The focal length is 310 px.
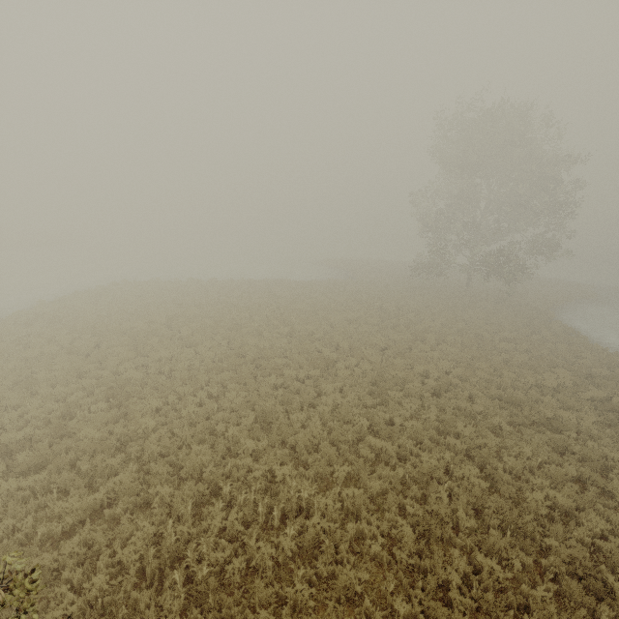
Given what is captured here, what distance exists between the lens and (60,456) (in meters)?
9.44

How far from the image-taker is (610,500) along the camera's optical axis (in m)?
8.64

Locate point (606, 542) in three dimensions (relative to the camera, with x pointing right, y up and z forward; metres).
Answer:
(7.54, -5.90, 7.85)

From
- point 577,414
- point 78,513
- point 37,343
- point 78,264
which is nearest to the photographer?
point 78,513

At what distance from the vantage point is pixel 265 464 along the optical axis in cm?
947

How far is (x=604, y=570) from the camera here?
22.6 ft

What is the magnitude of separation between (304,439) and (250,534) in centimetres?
315

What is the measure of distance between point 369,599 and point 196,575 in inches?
138

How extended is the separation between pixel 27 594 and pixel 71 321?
64.5 ft

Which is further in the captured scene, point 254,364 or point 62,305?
point 62,305

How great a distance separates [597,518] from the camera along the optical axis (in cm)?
790

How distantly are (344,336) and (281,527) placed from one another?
42.2 ft

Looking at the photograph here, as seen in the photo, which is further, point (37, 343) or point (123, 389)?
point (37, 343)

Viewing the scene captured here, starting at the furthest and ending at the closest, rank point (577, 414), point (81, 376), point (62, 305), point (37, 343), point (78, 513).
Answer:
point (62, 305) > point (37, 343) > point (81, 376) > point (577, 414) > point (78, 513)

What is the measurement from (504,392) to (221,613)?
13.5 meters

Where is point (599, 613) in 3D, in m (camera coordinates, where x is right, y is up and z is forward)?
(5.81, -6.10, 6.21)

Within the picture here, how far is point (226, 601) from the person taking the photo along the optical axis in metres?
5.98

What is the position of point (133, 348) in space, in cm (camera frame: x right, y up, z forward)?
(-878, -196, 1548)

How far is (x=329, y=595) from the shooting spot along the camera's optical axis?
238 inches

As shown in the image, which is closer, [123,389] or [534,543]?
[534,543]

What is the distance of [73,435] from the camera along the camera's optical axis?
1032cm

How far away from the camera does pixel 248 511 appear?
7797 millimetres
